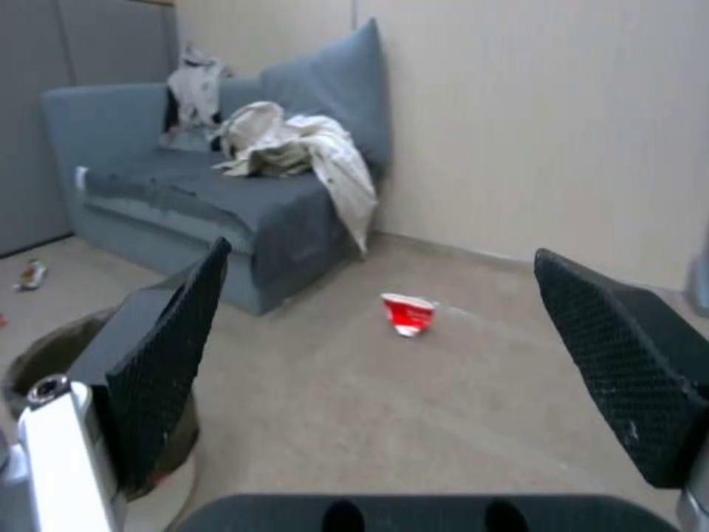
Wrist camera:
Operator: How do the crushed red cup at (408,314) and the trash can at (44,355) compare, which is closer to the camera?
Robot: the trash can
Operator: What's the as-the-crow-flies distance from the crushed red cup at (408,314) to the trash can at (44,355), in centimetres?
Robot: 82.8 cm
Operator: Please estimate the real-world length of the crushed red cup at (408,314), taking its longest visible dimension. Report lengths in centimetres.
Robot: 13.6 cm
